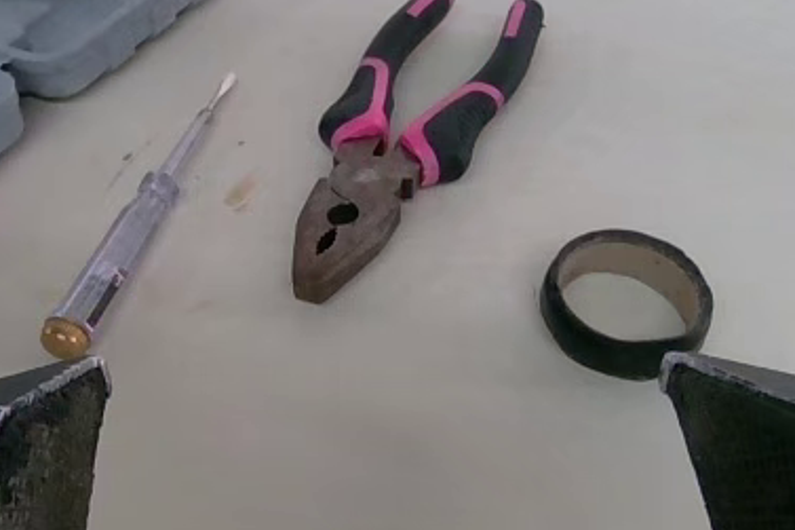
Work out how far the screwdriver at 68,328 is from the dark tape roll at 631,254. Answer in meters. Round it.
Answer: Roughly 0.15 m.
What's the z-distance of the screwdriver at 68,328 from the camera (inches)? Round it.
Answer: Roughly 9 in.
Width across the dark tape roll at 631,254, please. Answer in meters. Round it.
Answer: Roughly 0.04 m.
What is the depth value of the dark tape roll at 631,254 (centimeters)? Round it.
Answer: Roughly 22 cm.
